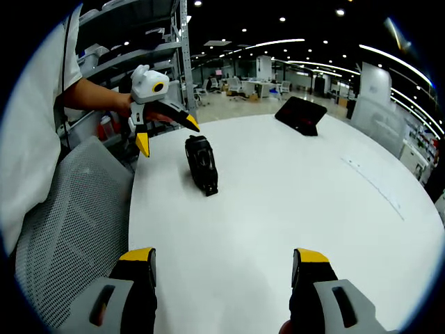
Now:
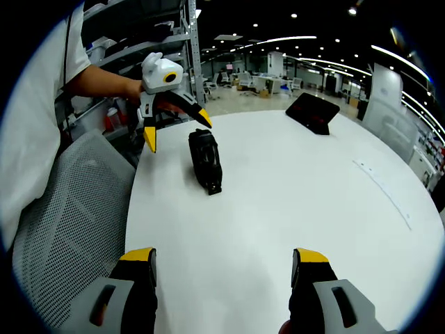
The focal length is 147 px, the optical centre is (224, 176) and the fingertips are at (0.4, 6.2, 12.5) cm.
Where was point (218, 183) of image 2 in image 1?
[214, 185]
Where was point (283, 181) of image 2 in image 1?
[275, 182]
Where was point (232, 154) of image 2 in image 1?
[226, 157]
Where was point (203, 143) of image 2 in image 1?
[199, 148]
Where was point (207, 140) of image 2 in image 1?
[203, 145]
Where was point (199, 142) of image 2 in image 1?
[196, 148]
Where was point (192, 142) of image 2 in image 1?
[189, 148]
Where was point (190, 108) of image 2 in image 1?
[178, 116]
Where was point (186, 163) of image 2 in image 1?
[183, 168]
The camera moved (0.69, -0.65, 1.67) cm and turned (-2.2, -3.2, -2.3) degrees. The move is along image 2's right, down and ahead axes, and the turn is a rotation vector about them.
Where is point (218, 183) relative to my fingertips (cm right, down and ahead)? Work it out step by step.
In image 1: (214, 185)
Lens distortion: small
Corrected for the turn = (214, 185) rotated by (2.2, 3.2, 2.3) degrees = (222, 179)
Parallax in x = 222 − 218 = 4 px, too small to triangulate
Depth by eye ≈ 25.0 cm
Right of the camera = (x − centre x) × depth ÷ focal length = (218 − 224) × 25.0 ÷ 147 = -1.0 cm
Down from the camera = (y − centre y) × depth ÷ focal length = (183 − 176) × 25.0 ÷ 147 = 1.2 cm
Offset = (right, down, depth) − fingertips = (-1.0, 1.2, 25.0) − (0.4, 6.2, 12.5) = (-1.4, -5.0, 12.5) cm
Between the fingers? no
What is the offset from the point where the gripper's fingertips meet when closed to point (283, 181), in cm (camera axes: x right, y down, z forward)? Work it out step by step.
In image 1: (275, 182)
Lens distortion: small
Corrected for the turn = (275, 182) rotated by (2.2, 3.2, 2.3) degrees = (284, 179)
Parallax in y = 179 − 181 = -2 px, too small to triangulate
Depth by eye ≈ 26.6 cm
Right of the camera ≈ 11.2 cm
Down from the camera ≈ 1.0 cm
Offset = (right, down, depth) − fingertips = (11.2, 1.0, 26.6) − (0.4, 6.2, 12.5) = (10.8, -5.2, 14.1) cm
Between the fingers? no
